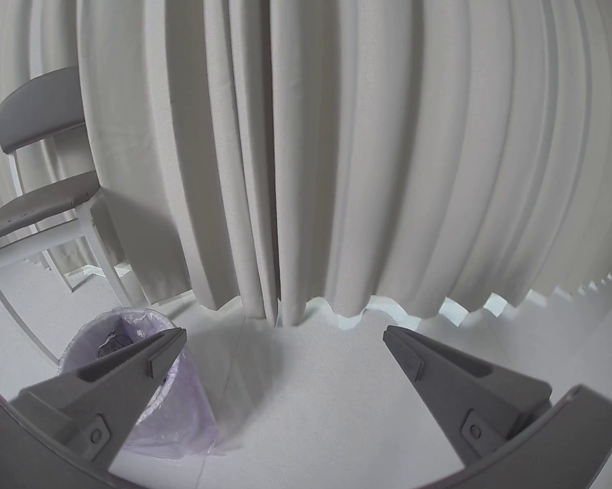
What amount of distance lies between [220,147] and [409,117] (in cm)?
36.4

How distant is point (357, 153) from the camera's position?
0.38 m

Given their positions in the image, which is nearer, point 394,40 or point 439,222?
point 394,40

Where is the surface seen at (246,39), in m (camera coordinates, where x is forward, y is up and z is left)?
(0.220, 0.299, 0.080)

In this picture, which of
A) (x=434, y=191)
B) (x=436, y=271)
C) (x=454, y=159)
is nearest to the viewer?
(x=454, y=159)

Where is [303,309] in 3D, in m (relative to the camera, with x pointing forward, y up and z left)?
(0.567, -0.175, 0.005)

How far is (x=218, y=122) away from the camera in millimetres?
307

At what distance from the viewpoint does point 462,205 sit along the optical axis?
0.40 metres

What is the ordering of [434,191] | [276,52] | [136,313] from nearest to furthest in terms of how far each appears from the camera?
[276,52] → [136,313] → [434,191]

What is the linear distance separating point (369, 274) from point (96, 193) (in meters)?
0.68

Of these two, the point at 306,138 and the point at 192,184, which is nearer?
the point at 306,138

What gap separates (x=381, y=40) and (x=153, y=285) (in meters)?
0.82

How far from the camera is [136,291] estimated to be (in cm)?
63.5

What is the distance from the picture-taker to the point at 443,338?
564 mm

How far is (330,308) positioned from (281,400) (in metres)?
0.31

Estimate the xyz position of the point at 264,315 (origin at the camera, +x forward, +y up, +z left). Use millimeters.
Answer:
(579, -201, 113)

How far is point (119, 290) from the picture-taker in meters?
0.40

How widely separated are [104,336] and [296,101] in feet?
1.77

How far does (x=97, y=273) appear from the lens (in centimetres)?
66.8

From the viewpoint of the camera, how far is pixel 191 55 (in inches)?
10.66

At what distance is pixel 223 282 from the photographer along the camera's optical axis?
574mm

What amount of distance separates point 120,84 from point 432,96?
0.66 meters

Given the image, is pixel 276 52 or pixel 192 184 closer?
pixel 276 52
